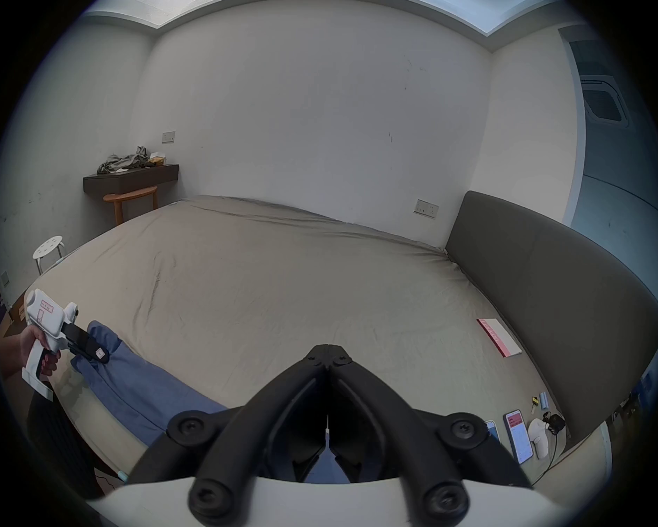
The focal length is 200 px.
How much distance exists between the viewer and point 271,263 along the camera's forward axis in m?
0.691

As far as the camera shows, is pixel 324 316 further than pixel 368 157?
No

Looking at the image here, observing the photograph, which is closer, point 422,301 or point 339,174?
point 422,301

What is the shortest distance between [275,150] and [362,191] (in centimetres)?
65.9

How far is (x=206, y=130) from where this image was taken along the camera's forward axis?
1.095 meters

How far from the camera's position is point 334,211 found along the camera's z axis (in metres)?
1.338

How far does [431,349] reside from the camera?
47.1 centimetres

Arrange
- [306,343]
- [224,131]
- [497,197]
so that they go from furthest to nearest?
[224,131]
[497,197]
[306,343]

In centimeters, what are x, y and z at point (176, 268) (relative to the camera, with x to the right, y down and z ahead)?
(-49.7, 1.6, 52.4)

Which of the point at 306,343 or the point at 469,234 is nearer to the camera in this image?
the point at 306,343

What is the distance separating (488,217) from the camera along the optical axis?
0.886 m

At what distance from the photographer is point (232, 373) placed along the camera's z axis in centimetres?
31.4

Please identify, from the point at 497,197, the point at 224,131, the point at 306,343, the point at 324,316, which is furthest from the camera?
the point at 224,131

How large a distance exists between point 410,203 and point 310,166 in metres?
0.728

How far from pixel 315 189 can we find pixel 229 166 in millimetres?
670

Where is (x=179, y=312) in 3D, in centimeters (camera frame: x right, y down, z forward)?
(-37.1, 12.1, 39.3)

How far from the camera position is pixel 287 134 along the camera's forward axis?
1.118 m

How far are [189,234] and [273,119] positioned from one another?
3.064 feet

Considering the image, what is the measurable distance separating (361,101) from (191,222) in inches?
48.96

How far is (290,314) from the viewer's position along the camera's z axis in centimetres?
49.6

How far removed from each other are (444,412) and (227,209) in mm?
1359

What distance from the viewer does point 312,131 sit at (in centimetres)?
110.1

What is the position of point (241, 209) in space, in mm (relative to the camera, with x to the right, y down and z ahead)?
(-549, -338, 1130)
